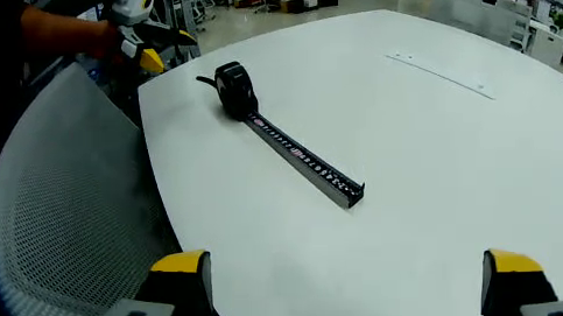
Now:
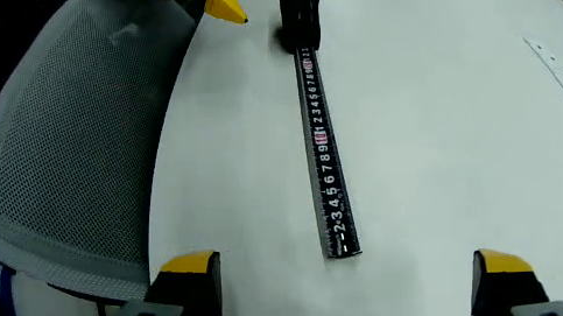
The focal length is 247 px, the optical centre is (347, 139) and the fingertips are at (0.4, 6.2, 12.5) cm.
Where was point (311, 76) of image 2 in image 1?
[266, 126]
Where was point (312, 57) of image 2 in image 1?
[259, 117]
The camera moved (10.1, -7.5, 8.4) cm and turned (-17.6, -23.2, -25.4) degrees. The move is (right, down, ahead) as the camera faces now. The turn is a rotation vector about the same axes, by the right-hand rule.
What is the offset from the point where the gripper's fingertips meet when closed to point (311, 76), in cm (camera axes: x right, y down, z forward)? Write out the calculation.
Same point in image 1: (266, 126)
Lens distortion: small
Without the rotation = (266, 126) rotated by (17.6, 23.2, 25.4) degrees = (395, 36)
Shift in x = 395 - 311 = 84 px
Pixels from centre = 395 - 347 = 48 px
Depth = (focal length * move right - pixels from centre * move ahead) / shift = (247 * 10.1 - 48 * 8.4) / 84 = (2494.7 - 403.2) / 84 = 2091.5 / 84 = 24.9 cm
Right of the camera: about -3.7 cm
Down from the camera: about -6.5 cm
From the fingertips = (right, down, depth) - fingertips = (-3.7, -6.5, 24.9) - (0.4, 6.2, 12.5) = (-4.1, -12.7, 12.4) cm
Would closing now pinch that exact spot? no
